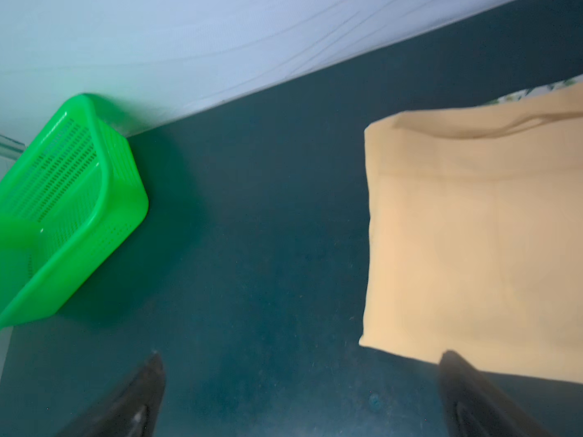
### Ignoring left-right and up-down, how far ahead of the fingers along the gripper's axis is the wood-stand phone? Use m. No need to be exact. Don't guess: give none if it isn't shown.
none

